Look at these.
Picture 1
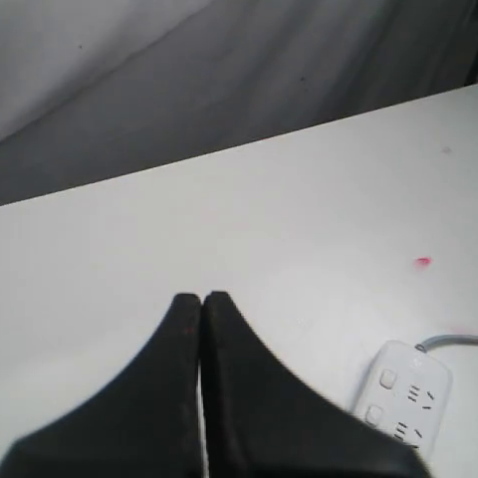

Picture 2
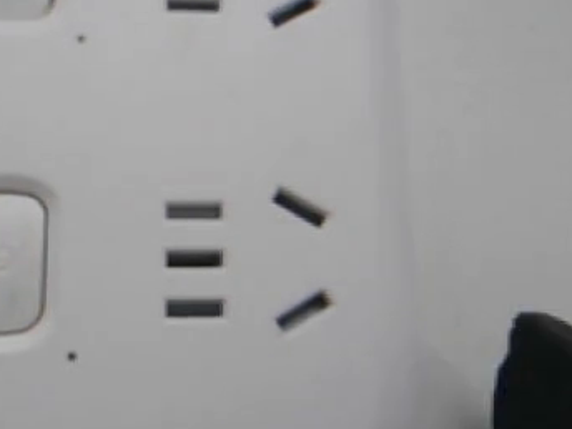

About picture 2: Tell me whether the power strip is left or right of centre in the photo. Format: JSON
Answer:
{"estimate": "left"}
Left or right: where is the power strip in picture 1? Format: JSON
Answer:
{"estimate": "right"}
